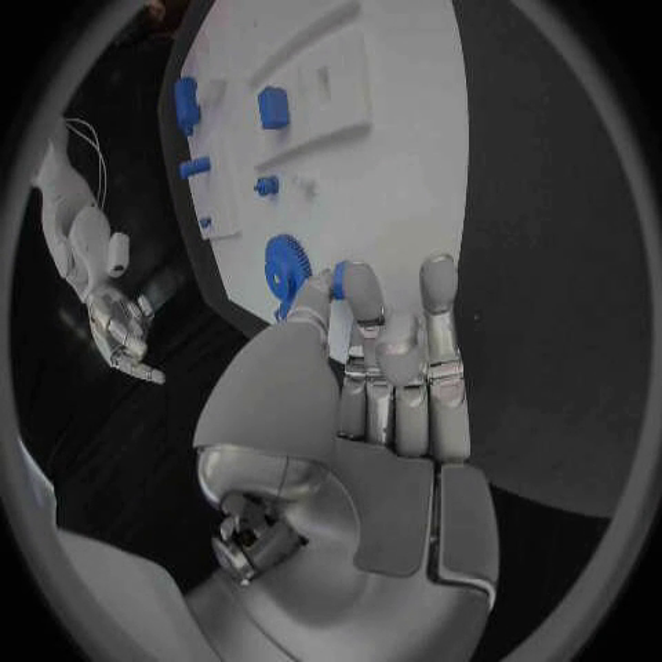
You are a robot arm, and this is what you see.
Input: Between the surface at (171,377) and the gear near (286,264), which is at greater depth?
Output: the surface at (171,377)
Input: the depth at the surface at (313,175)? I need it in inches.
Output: ~4.7 inches
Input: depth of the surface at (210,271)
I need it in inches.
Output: ~14.3 inches
